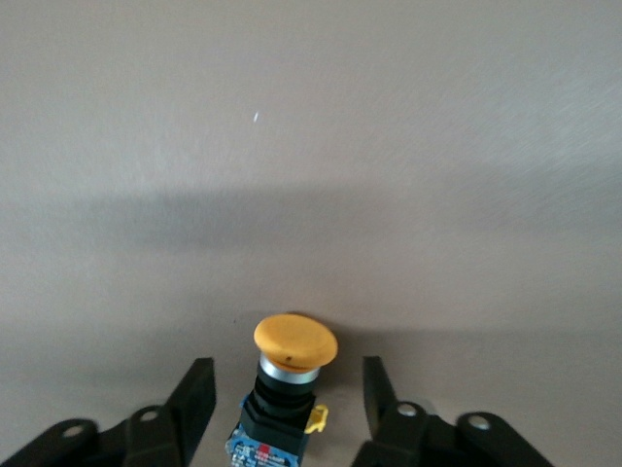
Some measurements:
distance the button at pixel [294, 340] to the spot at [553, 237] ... 12 centimetres.
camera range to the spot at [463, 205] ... 17 centimetres.
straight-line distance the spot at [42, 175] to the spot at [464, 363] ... 24 centimetres.
